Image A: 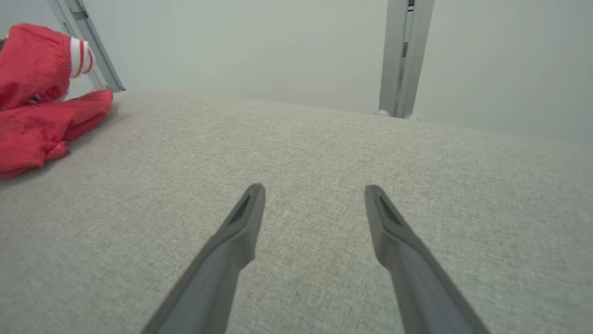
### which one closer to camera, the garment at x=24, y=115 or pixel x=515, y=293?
Pixel x=515, y=293.

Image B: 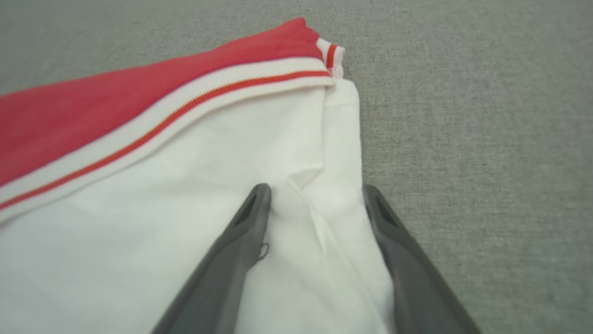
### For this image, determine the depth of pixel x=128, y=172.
112 millimetres.

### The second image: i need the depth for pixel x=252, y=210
89 millimetres.

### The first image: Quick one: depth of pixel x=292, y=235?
152 millimetres.

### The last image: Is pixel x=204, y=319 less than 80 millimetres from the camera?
Yes.

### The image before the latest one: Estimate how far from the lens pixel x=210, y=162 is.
227 millimetres.

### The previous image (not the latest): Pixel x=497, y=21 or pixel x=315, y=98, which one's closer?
Pixel x=497, y=21.

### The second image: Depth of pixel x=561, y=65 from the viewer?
117 millimetres.

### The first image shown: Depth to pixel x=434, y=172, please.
187 millimetres.

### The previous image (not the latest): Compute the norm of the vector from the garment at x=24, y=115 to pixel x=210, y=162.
210 millimetres.

